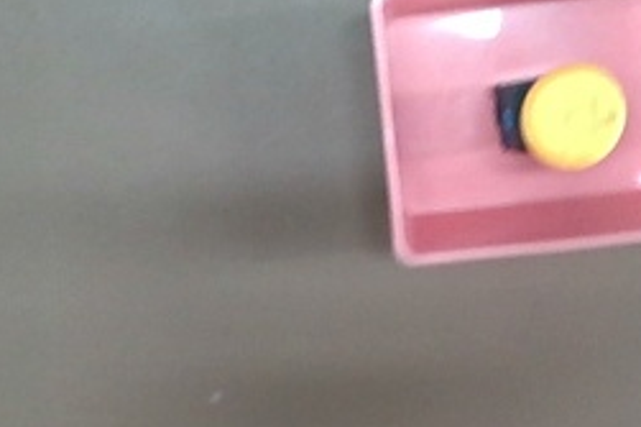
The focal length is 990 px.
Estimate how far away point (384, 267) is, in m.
0.47
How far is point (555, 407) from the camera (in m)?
0.49
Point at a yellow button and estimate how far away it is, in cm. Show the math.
Pixel: (575, 111)
Endpoints: (574, 67), (574, 170)
Size in pixels = 170 − 67 = 103 px
Real size ≈ 3.8 cm
Distance = focal length × real size ÷ size in pixels = 990 × 3.8 ÷ 103 = 36.5 cm
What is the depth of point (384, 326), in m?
0.48
